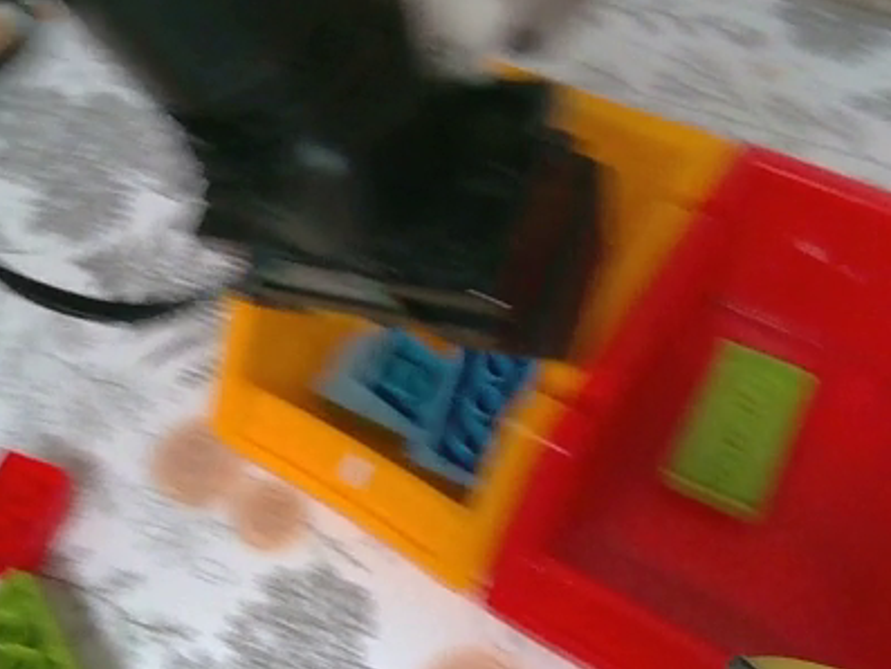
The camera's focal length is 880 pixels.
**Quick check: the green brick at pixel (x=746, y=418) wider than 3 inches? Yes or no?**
No.

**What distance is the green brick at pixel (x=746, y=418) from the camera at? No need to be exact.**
32 centimeters.

